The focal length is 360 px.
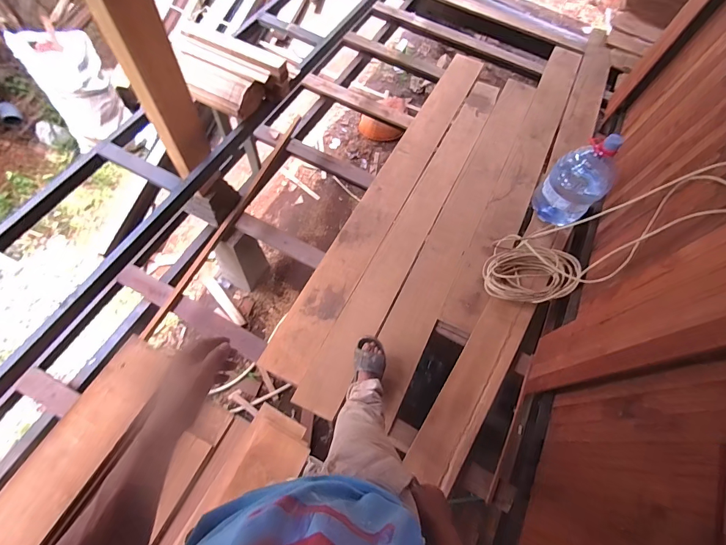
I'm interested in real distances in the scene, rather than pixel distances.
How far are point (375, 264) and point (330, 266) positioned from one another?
202mm

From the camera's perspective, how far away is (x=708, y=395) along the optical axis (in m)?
0.735

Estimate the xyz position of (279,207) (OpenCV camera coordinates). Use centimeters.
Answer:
(-62.0, -48.4, 265.1)

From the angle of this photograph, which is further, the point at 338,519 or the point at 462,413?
the point at 462,413

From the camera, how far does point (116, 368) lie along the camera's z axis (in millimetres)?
1151

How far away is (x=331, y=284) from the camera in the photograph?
5.159ft

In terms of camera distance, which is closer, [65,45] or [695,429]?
[695,429]

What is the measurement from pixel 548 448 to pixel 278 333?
1.056 m

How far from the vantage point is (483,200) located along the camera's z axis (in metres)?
1.799

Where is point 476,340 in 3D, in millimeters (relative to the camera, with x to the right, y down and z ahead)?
(473, 283, 1482)

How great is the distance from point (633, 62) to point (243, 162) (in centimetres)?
251.1

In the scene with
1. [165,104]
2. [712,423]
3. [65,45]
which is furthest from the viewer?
[65,45]

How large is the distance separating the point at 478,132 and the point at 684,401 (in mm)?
1601

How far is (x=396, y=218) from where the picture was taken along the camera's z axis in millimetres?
1734

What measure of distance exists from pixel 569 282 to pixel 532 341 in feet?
0.964

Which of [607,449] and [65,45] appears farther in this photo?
[65,45]

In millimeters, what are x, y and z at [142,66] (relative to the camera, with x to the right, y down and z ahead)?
(-638, -596, 1031)

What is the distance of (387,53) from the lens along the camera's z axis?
7.359ft

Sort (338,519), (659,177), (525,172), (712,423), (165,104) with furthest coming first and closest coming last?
(525,172) > (659,177) > (165,104) > (712,423) > (338,519)

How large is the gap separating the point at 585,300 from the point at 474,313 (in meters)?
0.427

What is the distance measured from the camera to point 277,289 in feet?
7.713

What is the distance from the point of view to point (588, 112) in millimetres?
2085

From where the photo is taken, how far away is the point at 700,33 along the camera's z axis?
1.451m
